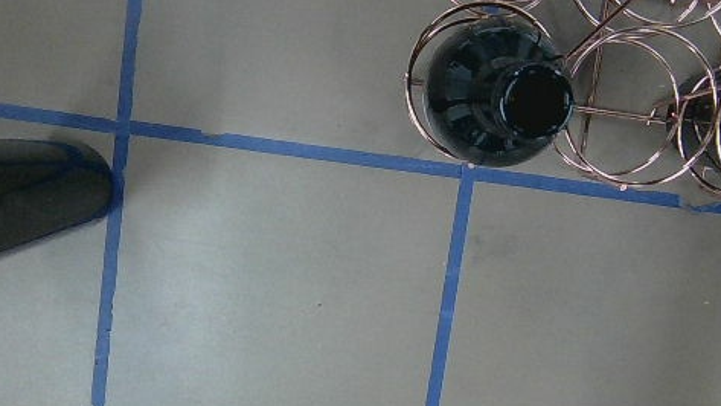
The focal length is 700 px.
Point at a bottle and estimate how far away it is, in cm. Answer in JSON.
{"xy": [497, 89], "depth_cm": 25.0}
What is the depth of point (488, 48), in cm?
32.8
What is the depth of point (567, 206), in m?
0.506
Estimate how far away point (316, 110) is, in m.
0.495
